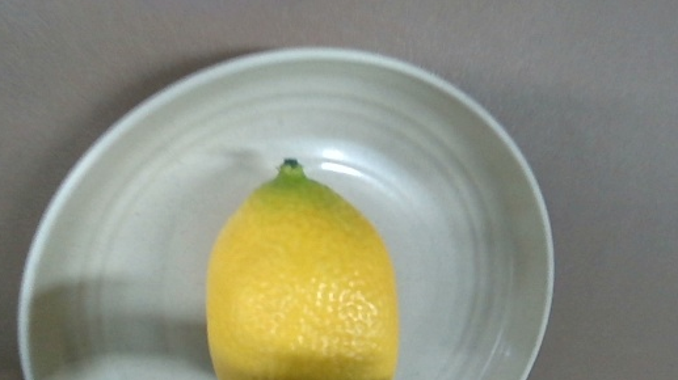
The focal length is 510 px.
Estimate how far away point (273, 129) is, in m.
0.176
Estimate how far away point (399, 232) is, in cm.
20.1
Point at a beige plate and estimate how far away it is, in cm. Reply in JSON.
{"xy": [445, 178], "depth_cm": 19.3}
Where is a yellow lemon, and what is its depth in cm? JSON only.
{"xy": [303, 303], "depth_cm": 14.0}
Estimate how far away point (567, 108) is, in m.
0.211
